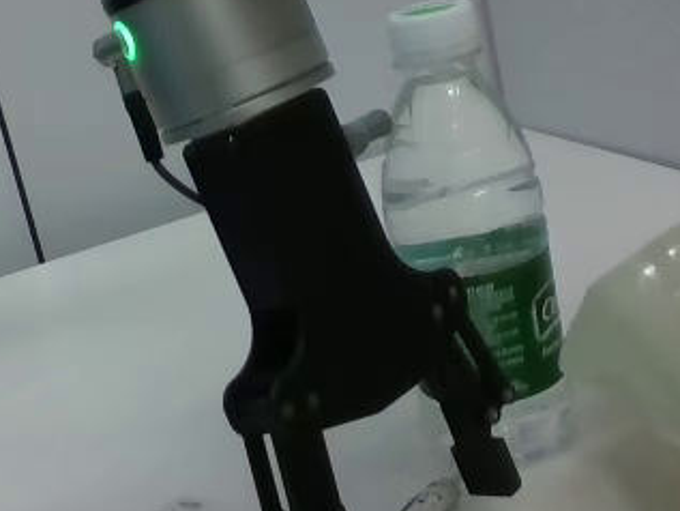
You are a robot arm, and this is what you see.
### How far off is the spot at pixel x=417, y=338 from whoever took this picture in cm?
Around 38.4 centimetres.

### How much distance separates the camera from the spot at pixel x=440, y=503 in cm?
Around 48.7 centimetres.

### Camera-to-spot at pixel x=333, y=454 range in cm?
Its depth is about 54.8 centimetres.

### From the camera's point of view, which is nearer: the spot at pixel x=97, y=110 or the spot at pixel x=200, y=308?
I'd say the spot at pixel x=200, y=308.

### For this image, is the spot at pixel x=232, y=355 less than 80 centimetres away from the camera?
Yes

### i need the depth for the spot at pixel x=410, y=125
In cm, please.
48.5 centimetres.

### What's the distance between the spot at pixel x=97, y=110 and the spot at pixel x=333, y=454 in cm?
41.8 centimetres

